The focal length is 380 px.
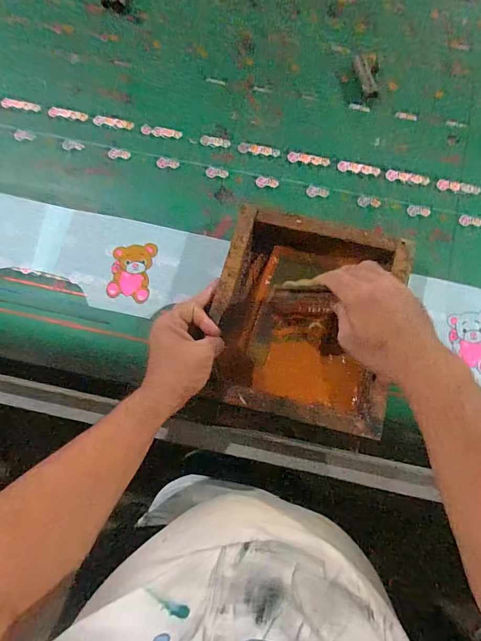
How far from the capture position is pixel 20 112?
0.602m

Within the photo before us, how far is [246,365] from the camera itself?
50.2 centimetres

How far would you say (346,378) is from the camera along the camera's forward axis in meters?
0.486

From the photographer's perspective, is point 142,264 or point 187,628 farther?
point 142,264

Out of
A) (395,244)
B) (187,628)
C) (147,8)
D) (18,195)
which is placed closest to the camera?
(187,628)

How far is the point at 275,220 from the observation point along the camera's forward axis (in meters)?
0.503

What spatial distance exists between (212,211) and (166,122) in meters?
0.173

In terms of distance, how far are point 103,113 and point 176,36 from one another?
0.186 metres

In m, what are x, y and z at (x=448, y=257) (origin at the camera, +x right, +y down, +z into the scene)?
(0.302, -0.092, 0.546)

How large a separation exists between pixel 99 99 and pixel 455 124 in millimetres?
562

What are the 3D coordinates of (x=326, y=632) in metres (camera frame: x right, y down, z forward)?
(0.059, 0.213, 0.258)

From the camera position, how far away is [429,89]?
0.599 metres

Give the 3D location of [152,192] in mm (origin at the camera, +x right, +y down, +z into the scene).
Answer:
(-135, -196, 578)

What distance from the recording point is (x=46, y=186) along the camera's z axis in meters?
0.574

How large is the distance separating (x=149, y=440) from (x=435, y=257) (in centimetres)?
46.2

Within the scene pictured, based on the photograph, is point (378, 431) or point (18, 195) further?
point (18, 195)

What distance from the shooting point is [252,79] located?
605 mm

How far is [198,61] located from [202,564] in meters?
0.700

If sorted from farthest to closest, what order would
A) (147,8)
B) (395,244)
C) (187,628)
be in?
(147,8) → (395,244) → (187,628)

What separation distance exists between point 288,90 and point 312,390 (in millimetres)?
468

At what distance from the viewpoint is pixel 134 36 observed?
632 mm

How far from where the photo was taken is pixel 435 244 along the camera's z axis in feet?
1.799

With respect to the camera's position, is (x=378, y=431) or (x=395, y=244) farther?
(x=395, y=244)
